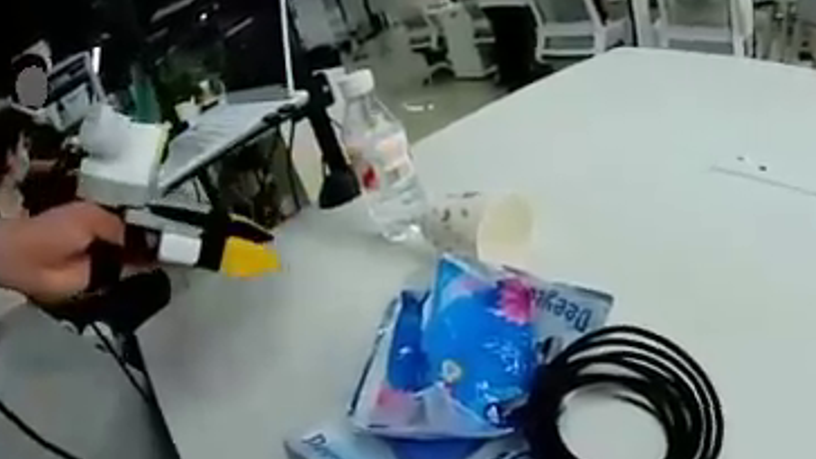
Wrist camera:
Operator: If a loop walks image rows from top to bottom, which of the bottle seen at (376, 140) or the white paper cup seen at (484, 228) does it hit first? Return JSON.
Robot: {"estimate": "the bottle"}
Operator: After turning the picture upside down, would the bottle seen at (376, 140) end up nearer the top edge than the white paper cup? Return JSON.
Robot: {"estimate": "no"}
